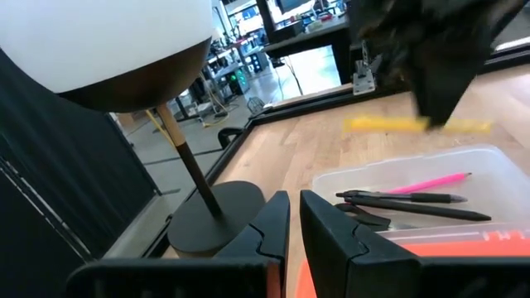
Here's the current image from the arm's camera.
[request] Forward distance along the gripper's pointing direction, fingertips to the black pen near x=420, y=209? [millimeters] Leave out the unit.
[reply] 157
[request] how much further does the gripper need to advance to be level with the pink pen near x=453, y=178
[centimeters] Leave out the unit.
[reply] 19.4
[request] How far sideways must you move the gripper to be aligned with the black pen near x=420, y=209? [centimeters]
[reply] right by 15.7
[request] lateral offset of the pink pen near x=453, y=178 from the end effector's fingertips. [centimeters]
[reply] right by 21.3
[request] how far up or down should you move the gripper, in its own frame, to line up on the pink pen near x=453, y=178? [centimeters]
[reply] down by 8.3
